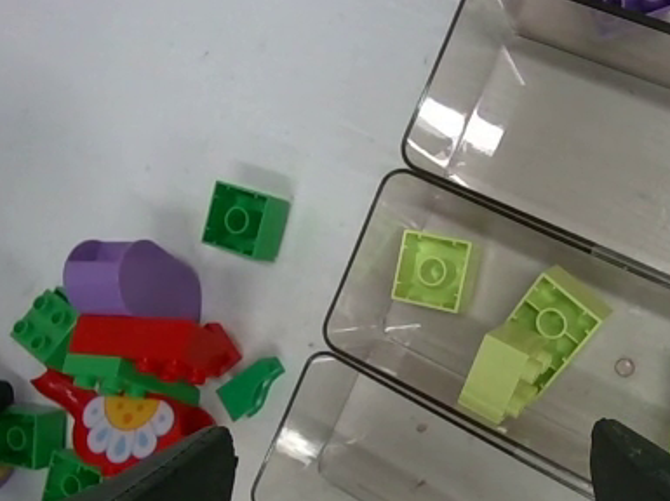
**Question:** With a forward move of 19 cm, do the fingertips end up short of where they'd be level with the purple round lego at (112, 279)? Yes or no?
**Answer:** No.

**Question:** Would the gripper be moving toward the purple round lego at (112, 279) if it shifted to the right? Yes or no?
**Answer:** No.

